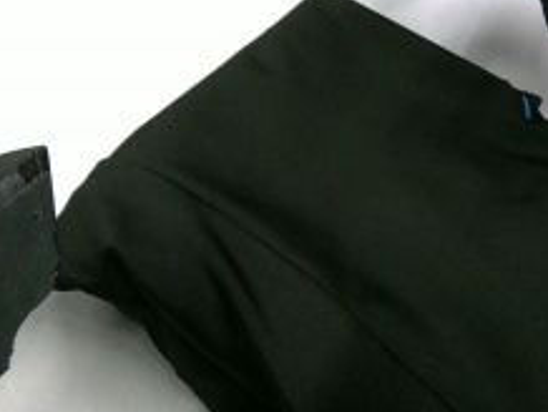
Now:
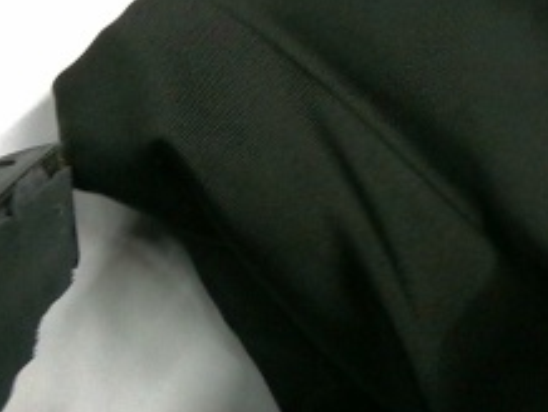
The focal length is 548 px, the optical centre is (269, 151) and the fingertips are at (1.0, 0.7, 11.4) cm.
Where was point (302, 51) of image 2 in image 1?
[198, 186]
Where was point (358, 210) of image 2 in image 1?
[233, 277]
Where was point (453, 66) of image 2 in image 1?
[317, 173]
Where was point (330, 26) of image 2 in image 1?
[221, 163]
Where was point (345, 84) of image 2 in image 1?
[228, 201]
